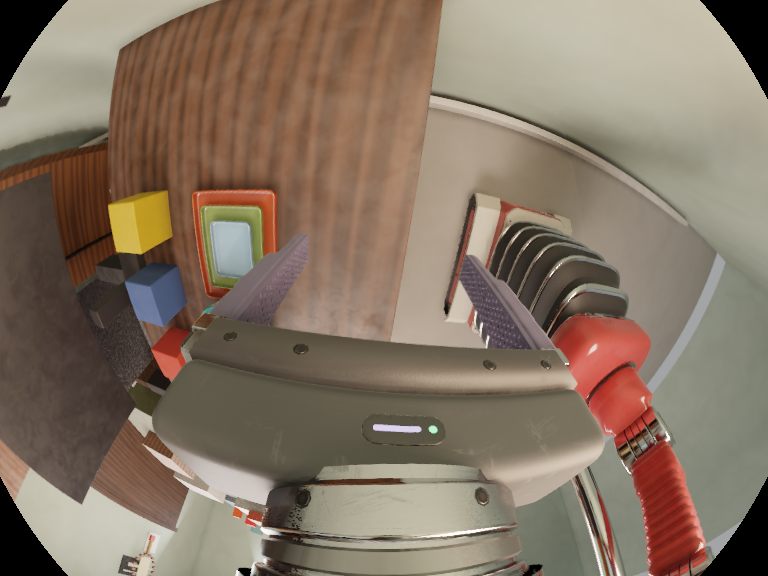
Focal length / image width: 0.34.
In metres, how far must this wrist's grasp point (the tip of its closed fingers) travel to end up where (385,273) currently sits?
0.20

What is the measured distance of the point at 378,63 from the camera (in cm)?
25.3

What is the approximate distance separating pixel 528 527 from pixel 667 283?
4545 millimetres

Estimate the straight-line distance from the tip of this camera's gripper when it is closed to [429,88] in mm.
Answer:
258

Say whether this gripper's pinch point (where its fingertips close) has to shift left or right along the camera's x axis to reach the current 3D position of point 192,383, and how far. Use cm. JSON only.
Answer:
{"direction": "left", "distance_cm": 5.2}

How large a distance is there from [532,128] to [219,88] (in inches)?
42.39

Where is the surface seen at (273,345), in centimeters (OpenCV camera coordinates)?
(-3.3, 1.7, 7.1)

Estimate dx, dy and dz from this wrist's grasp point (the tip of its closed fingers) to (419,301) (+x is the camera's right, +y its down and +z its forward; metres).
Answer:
(0.177, 0.093, 1.087)

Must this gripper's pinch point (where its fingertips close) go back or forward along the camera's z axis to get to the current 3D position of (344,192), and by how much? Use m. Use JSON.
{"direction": "forward", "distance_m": 0.137}

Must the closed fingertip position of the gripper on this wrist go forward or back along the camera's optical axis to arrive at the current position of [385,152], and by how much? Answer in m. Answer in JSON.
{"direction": "forward", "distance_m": 0.110}

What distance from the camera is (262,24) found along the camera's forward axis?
0.21 metres

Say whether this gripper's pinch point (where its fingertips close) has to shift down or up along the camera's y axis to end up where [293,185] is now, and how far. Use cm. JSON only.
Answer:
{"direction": "up", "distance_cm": 12.3}

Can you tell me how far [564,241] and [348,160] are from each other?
725mm

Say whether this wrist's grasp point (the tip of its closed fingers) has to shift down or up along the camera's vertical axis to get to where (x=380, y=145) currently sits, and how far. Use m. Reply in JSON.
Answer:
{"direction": "up", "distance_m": 0.168}

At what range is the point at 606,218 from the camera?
40.67 inches

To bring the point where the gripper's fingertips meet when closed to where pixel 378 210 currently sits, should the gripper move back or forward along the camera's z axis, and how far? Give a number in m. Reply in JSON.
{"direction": "forward", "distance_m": 0.150}

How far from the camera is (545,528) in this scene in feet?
8.30

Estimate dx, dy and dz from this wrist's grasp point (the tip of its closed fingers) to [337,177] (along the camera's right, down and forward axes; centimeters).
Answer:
(-6.7, -12.9, 12.7)

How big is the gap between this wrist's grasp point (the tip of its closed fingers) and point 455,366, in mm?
143

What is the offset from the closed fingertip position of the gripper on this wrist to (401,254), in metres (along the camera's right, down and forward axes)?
(0.025, -0.026, 0.182)
